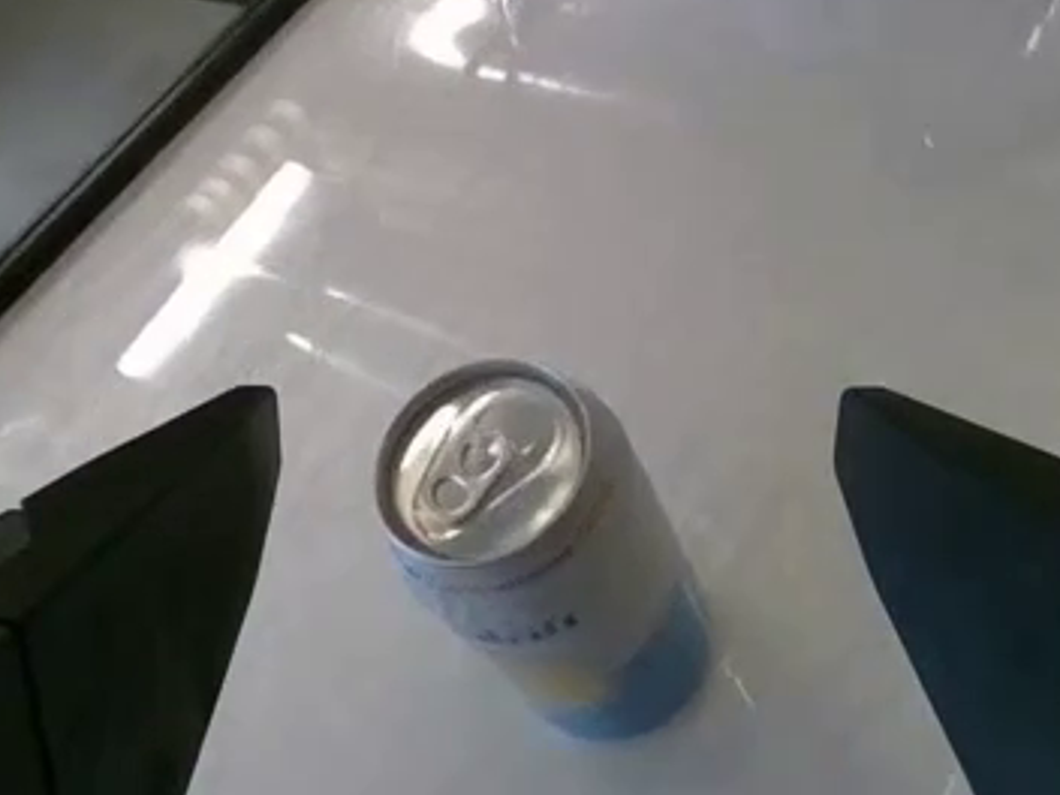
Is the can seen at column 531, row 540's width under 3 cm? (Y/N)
N
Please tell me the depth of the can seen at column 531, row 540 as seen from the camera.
Approximately 212 mm
